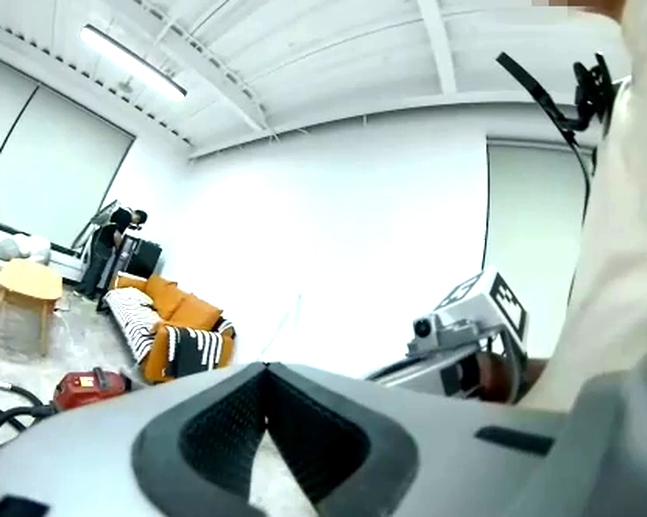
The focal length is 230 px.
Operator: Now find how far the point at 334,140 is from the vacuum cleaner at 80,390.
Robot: 2.48 m
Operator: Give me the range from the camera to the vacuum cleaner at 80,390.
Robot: 0.52 m
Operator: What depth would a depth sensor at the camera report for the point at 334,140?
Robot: 2.11 m
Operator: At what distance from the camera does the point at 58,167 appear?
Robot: 1.84 m
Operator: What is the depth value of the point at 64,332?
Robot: 1.23 m
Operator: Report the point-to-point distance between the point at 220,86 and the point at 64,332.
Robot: 2.78 m
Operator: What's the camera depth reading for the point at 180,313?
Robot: 1.87 m
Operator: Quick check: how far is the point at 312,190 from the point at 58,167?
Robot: 3.57 m
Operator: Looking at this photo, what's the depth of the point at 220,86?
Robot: 1.84 m
